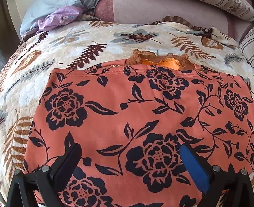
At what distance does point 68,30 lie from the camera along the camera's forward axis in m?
0.39

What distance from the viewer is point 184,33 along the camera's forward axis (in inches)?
14.26

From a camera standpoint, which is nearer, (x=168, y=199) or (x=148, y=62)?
(x=168, y=199)

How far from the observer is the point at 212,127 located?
0.465ft

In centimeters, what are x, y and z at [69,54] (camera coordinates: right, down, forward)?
(-16.5, -14.2, 28.5)

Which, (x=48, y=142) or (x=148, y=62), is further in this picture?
(x=148, y=62)

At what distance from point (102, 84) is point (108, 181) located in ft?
0.47

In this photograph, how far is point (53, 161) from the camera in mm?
111

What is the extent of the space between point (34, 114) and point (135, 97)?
16.7 centimetres

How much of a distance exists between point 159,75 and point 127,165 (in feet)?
0.51

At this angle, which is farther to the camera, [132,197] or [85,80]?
[85,80]

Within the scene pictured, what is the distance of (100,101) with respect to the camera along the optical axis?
0.555 ft

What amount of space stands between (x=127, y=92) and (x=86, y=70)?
0.10 meters

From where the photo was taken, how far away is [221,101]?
17.1cm

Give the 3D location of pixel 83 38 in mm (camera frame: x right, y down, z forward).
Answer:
(-152, -232, 346)

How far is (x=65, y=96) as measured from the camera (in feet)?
0.56

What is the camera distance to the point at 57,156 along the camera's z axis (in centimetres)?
11.6

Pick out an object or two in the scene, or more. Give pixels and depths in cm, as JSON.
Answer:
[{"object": "orange floral garment", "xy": [139, 116], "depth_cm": 15.6}]
